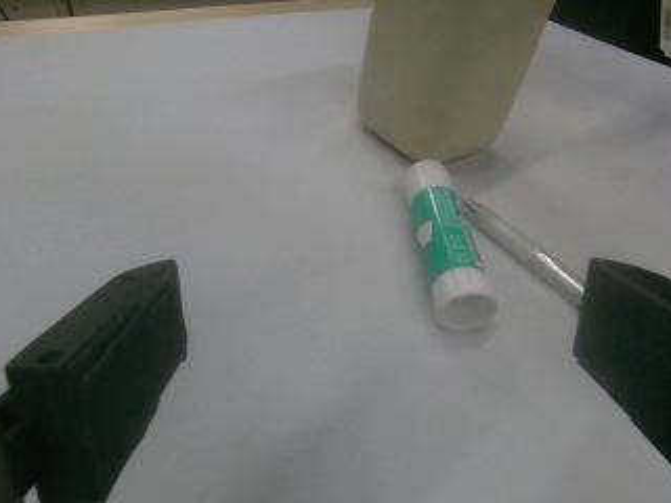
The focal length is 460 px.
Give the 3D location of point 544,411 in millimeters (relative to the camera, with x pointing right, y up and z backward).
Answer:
(81, -62, -175)

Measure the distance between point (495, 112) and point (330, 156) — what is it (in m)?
0.106

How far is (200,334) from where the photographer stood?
0.590ft

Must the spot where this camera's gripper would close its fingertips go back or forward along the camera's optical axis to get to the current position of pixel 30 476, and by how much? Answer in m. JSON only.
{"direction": "back", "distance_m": 0.055}

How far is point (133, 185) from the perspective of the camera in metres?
0.239

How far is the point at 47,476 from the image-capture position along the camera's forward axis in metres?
0.060

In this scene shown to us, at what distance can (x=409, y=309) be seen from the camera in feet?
0.669

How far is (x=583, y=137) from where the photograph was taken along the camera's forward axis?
35.5 centimetres

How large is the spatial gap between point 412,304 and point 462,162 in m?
0.136

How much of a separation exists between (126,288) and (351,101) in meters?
0.295

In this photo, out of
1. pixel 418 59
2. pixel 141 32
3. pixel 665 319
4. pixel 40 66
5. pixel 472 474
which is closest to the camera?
pixel 665 319

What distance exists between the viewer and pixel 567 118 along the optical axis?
1.235 ft

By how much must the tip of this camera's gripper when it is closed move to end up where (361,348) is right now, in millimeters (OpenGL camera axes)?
(1, -32, -72)

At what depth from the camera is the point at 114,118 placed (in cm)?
28.3

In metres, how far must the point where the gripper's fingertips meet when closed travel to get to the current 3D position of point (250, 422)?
0.078

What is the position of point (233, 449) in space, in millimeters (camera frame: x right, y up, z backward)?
(-34, -65, -150)

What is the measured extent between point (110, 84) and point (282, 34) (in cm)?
17.6

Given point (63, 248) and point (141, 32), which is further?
point (141, 32)

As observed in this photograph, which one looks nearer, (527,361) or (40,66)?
(527,361)

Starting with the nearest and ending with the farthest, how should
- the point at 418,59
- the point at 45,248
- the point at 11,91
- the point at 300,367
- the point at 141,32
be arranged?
the point at 300,367 → the point at 45,248 → the point at 418,59 → the point at 11,91 → the point at 141,32

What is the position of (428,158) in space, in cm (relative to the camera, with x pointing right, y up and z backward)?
(5.7, 5.7, -27.8)

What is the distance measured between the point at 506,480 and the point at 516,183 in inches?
7.63

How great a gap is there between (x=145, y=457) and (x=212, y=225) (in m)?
0.113

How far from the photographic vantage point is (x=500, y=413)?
17.2 cm

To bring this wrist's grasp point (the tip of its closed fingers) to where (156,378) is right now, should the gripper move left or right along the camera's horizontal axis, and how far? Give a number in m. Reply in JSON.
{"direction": "left", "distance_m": 0.041}

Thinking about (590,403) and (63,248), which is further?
(63,248)

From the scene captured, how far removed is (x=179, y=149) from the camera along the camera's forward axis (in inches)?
10.56
